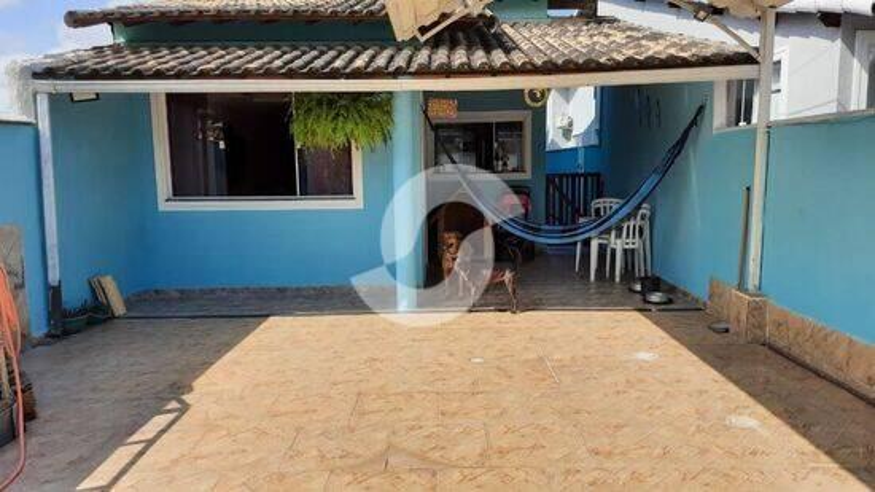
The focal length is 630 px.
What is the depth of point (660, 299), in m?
6.137
